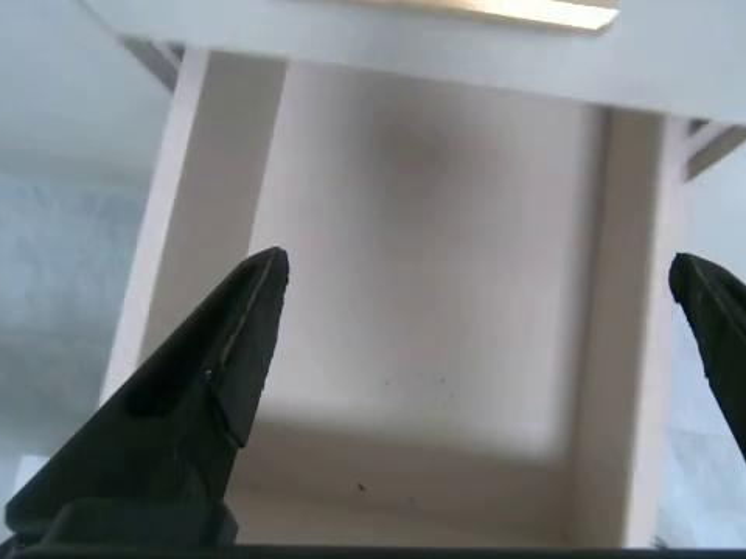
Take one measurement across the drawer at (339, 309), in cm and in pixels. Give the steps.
Actual size ≈ 35.7 cm
Opposite edges: (130, 283), (669, 352)
Size in pixels = √((669 - 130)² + (352 - 283)²) = 543 px
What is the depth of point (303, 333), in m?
0.462
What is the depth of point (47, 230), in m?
0.894
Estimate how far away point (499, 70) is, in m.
0.307
